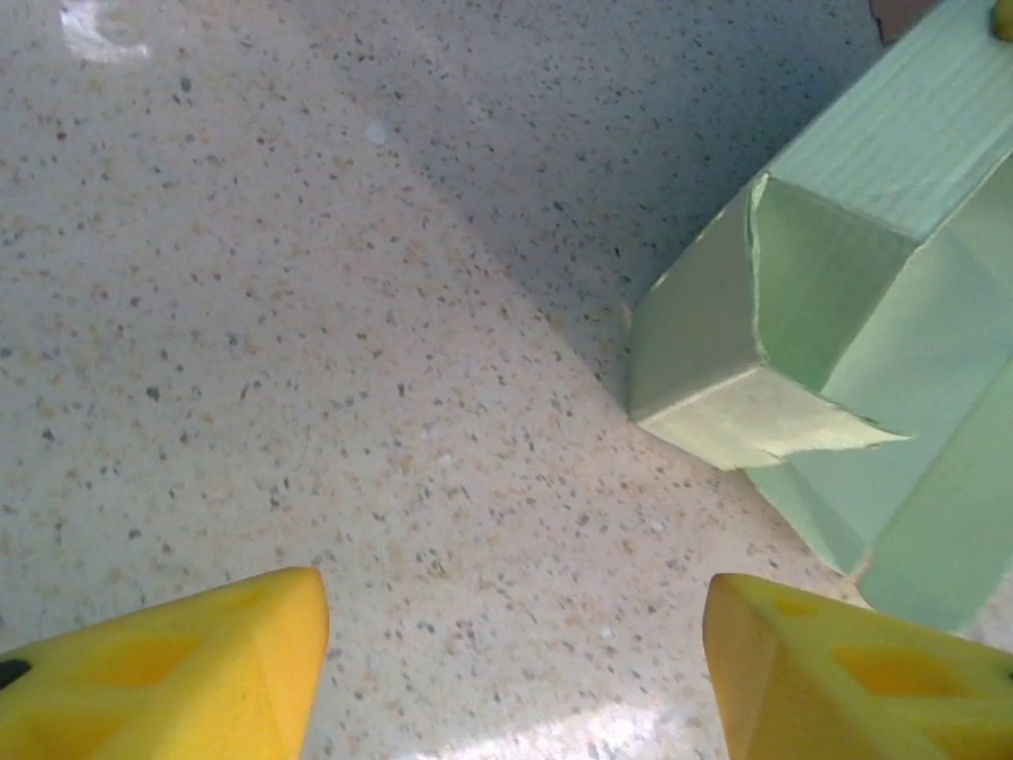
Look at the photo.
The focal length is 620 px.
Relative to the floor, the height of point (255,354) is 0 cm.
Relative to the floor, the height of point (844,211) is 10 cm.
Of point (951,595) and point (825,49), point (825,49) is lower.
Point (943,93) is 11 cm above the floor.
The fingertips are 11 cm off the floor.
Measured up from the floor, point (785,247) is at 9 cm.
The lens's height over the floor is 20 cm.
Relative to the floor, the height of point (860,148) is 11 cm.
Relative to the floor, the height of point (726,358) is 7 cm.
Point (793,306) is 8 cm above the floor.
